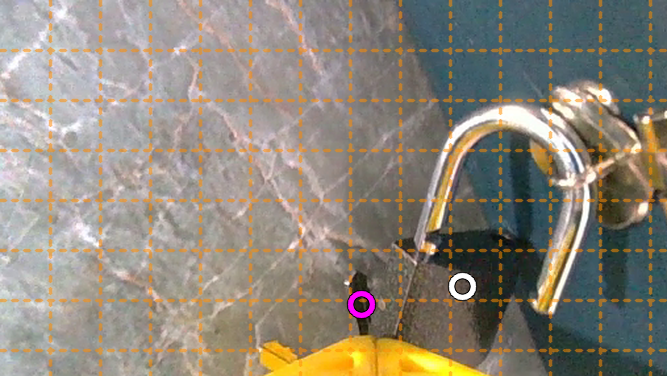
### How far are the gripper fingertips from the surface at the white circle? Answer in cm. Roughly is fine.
2 cm.

